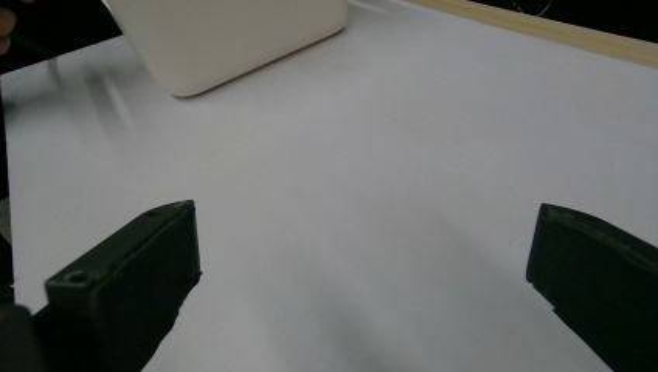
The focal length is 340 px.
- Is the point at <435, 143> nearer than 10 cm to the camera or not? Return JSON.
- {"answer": false}
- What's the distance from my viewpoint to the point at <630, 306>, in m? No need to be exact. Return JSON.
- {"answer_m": 0.06}
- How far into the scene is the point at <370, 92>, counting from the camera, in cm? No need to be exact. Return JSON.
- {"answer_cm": 32}
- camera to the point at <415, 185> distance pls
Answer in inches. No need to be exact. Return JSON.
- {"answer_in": 9}
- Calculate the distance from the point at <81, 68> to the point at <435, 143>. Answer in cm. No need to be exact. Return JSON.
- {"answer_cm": 48}
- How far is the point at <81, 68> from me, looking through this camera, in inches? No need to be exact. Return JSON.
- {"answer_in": 18}
